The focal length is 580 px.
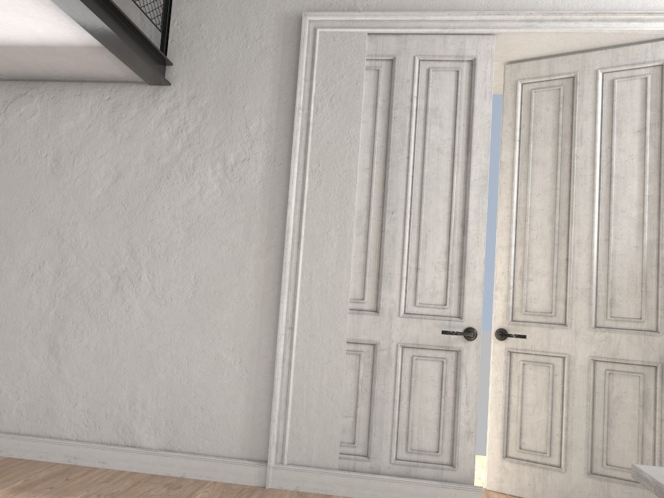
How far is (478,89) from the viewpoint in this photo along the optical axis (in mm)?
3508

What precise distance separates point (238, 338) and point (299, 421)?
0.62m

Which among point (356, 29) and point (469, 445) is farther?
point (356, 29)

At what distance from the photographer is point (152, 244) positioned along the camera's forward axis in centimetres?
367

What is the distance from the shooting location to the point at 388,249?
3485 mm

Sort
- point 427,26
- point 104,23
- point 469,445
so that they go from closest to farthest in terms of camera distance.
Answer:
point 104,23, point 469,445, point 427,26

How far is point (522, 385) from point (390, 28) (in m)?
2.39

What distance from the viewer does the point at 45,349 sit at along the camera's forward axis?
12.1 ft

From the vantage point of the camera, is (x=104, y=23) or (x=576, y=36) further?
(x=576, y=36)

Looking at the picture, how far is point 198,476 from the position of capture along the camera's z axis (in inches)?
136

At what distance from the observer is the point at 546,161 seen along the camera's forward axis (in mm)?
3708

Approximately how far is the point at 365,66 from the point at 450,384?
6.64 feet

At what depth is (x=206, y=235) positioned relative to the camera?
363 centimetres

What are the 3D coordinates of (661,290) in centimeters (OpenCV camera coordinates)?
(188, 21, 328)

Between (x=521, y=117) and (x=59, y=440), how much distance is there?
3.63m

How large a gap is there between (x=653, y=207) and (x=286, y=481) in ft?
8.82

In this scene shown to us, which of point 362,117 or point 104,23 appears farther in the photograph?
point 362,117

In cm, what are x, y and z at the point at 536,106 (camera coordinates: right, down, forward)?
(135, -97, 378)

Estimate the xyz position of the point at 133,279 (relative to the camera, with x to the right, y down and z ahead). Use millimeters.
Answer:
(-1267, 161, 3665)

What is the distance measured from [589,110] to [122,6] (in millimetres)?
3123

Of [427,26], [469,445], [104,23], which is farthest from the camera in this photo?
[427,26]

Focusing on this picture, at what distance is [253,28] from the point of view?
3722 millimetres

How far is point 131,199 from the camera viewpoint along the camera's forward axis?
12.2 feet
